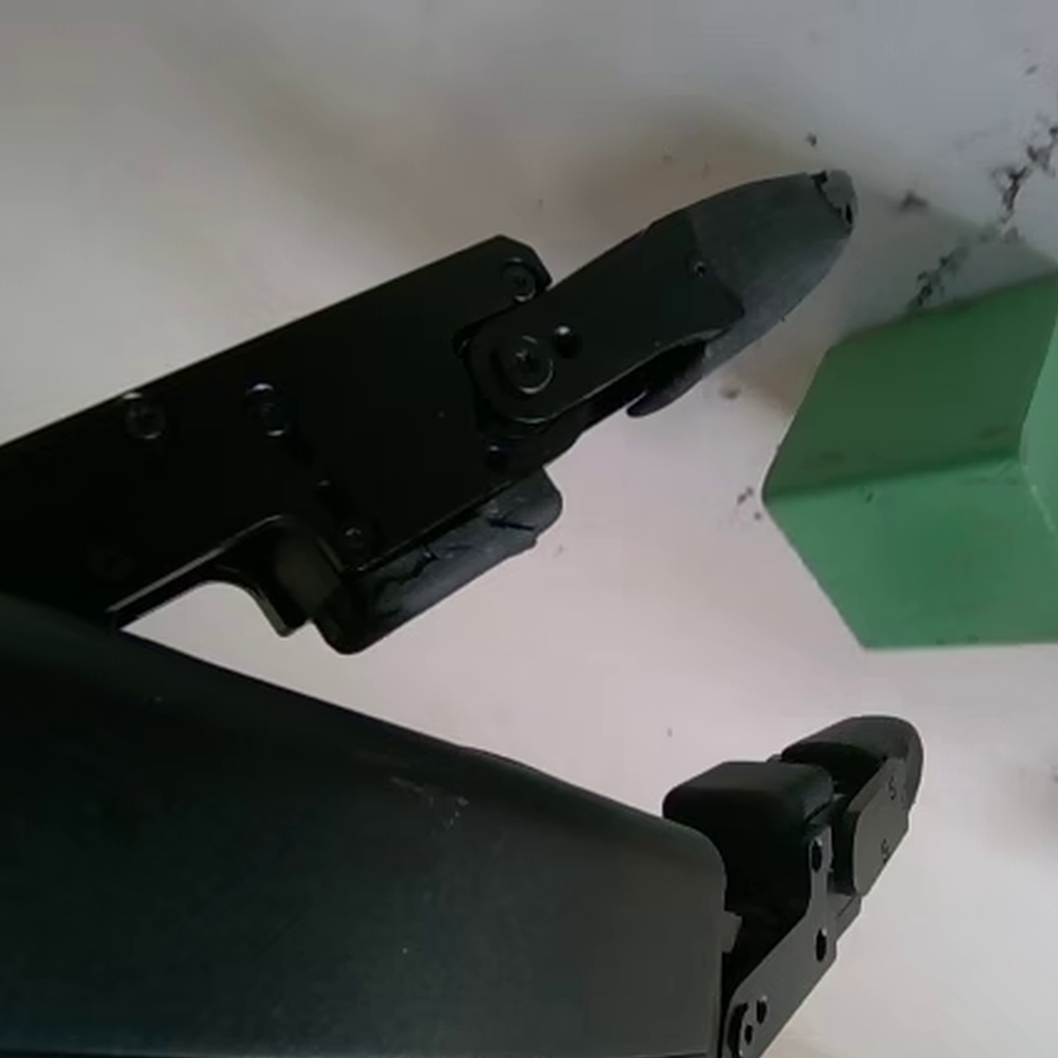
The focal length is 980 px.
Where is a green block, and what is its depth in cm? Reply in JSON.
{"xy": [957, 479], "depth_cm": 15.0}
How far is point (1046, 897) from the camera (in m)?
0.36
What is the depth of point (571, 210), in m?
0.20
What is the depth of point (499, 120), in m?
0.20
